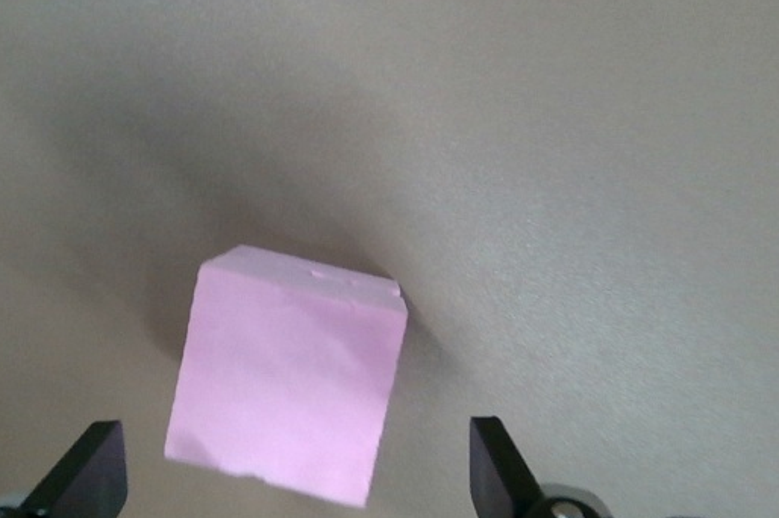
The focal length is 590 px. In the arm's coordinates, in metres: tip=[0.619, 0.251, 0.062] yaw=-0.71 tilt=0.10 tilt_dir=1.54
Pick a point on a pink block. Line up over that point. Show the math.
Pink block: at (288, 370)
Going straight down, the gripper lands at: (300, 419)
Offset right in the image ≈ -0.003 m
Offset up in the image ≈ 0.014 m
Image right, in the arm's axes = (cos(yaw), sin(yaw)) = (cos(-0.71), sin(-0.71)) = (0.758, -0.652)
Image up, in the arm's axes = (-sin(yaw), cos(yaw)) = (0.652, 0.758)
Move = offset right × image right + offset up × image up = -0.003 × (0.758, -0.652) + 0.014 × (0.652, 0.758) = (0.007, 0.013) m
New position = tip + move = (0.619, 0.251) + (0.007, 0.013) = (0.626, 0.264) m
Length of the move = √(0.007² + 0.013²) = 0.015 m
Lined up to begin with (within 0.02 m)? 0.015 < 0.02, so yes
